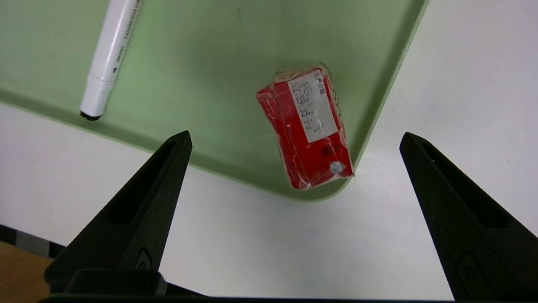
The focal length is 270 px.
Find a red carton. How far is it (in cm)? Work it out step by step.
Location: (297, 98)
Edge pixels: (277, 134), (339, 117)
Size in the image = √((339 − 277)² + (134 − 117)²) = 64 px
Actual size ≈ 2.6 cm
Depth = focal length × actual size ÷ size in the image = 270 × 2.6 ÷ 64 = 11.0 cm
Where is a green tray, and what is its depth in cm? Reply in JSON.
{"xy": [210, 46], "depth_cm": 19.2}
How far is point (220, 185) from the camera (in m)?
0.22
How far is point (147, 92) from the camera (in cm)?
20.7
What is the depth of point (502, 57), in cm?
17.3
